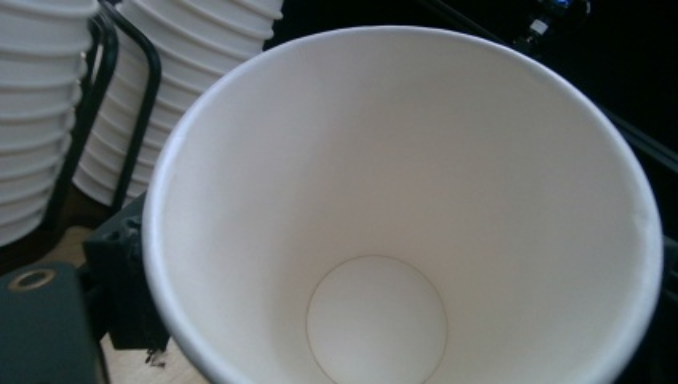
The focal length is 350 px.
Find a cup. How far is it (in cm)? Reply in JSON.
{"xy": [400, 223], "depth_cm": 12.1}
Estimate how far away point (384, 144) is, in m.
0.11
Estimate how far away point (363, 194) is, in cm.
11.8
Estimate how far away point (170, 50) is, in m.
0.18
